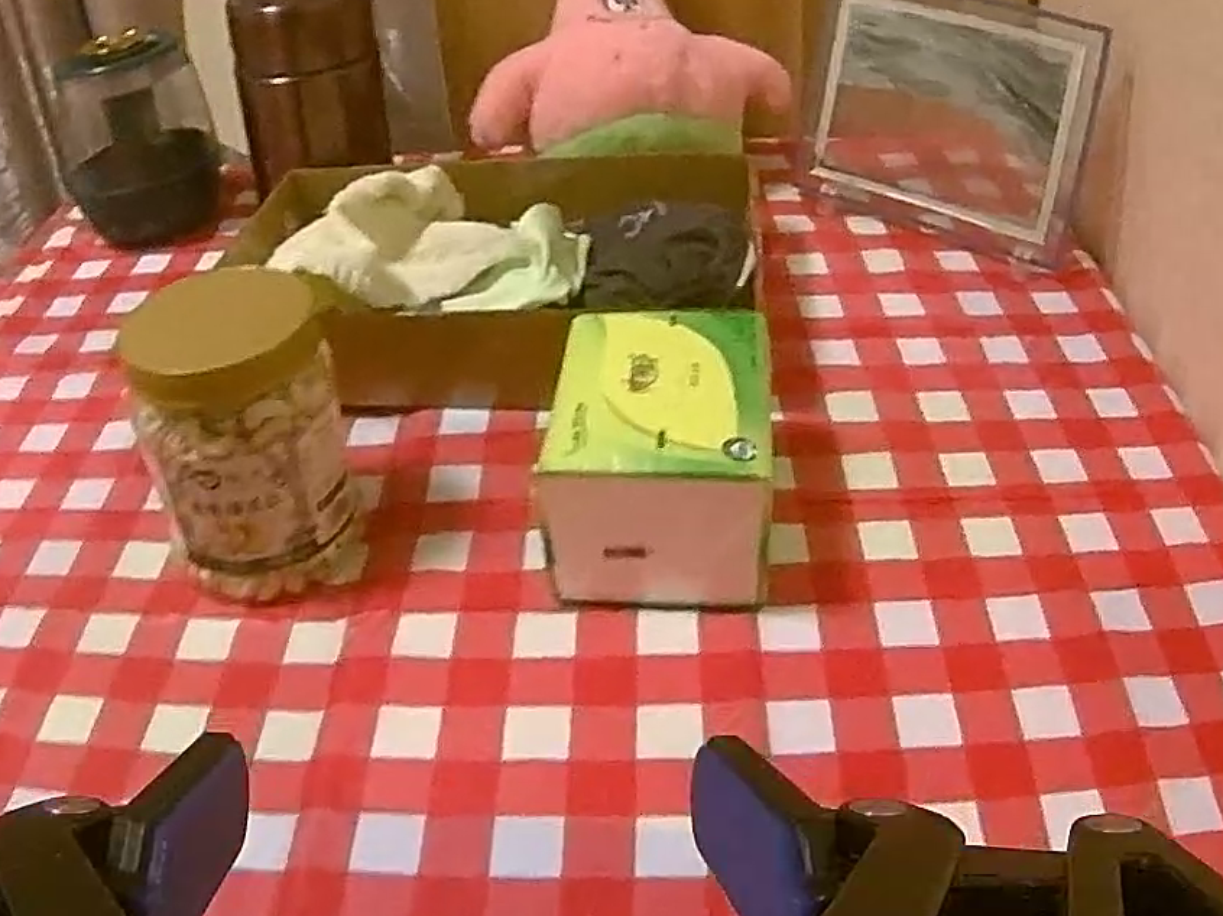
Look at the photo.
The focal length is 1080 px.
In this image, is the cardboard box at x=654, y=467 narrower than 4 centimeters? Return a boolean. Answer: false
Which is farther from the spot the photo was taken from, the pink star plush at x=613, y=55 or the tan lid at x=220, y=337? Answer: The pink star plush is the more distant one.
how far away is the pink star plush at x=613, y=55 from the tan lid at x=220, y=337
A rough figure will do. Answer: That's roughly 40 centimeters.
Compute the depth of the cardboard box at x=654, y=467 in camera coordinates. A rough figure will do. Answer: I'd say 43 centimeters.
